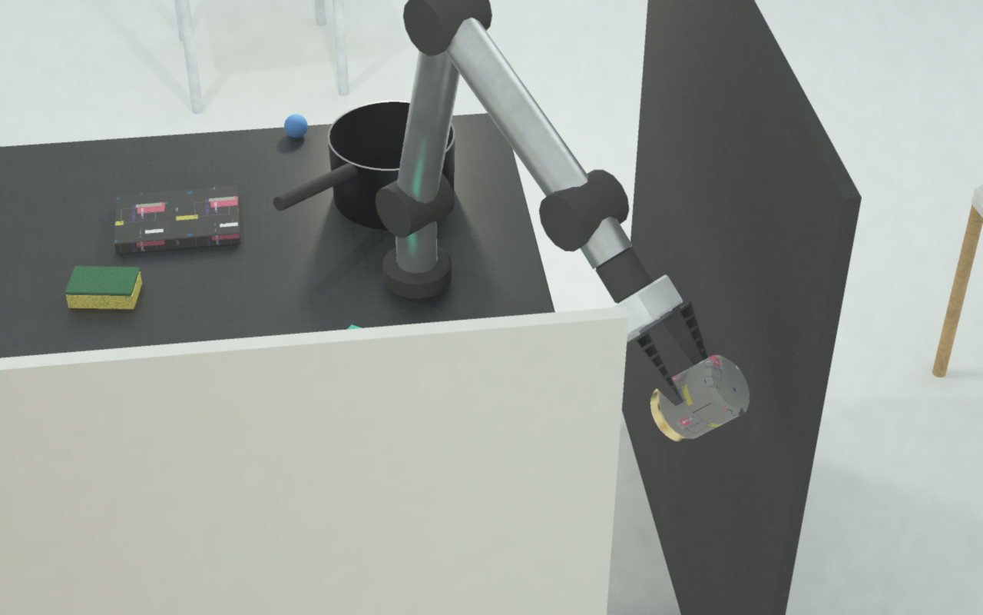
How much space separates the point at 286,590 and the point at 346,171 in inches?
26.74

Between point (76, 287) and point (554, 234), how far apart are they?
755mm

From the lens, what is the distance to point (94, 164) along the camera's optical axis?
2628mm

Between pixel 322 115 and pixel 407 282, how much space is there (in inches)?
71.88

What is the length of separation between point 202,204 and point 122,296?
0.254 metres

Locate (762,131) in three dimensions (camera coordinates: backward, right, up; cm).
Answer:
(-205.5, 35.1, 22.7)

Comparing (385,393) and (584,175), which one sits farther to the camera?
(584,175)

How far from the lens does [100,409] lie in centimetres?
180.8

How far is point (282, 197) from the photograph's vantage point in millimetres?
2305

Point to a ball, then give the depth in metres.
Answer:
(296, 125), 2.663 metres

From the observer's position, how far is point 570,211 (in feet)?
6.460

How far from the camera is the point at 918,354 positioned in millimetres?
3355

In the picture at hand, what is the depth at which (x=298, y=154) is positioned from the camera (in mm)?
2651

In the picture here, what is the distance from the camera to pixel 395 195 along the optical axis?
7.390 ft

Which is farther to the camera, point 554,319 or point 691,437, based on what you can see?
point 691,437

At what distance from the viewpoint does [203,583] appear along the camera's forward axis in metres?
2.012

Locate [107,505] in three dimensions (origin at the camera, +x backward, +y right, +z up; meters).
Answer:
(-1.904, -0.461, -0.237)

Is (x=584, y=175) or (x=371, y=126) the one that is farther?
(x=371, y=126)
